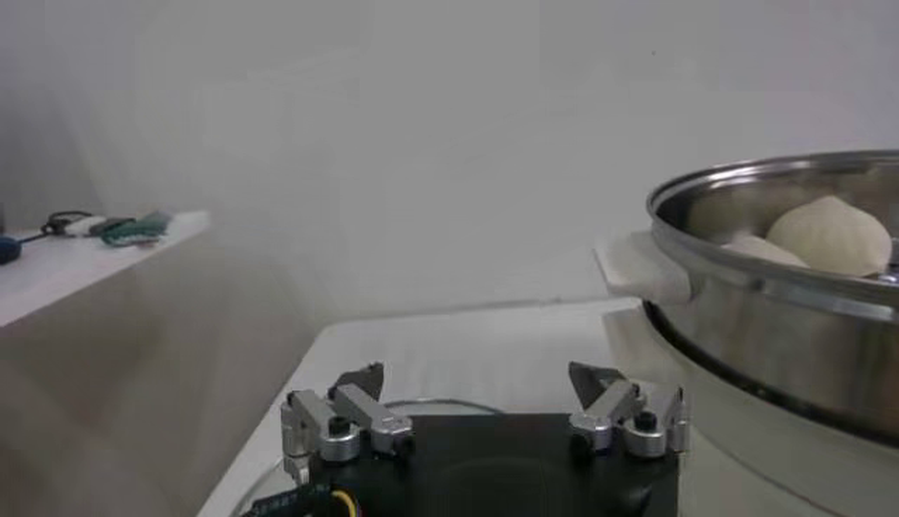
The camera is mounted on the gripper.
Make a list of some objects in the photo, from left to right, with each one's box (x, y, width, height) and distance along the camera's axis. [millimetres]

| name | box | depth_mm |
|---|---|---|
| black cable | [41, 211, 52, 25] | 539 |
| stainless steel steamer pot | [597, 150, 302, 297] | 203 |
| white steamed bun | [723, 235, 85, 32] | 292 |
| white steamed bun | [767, 195, 125, 82] | 335 |

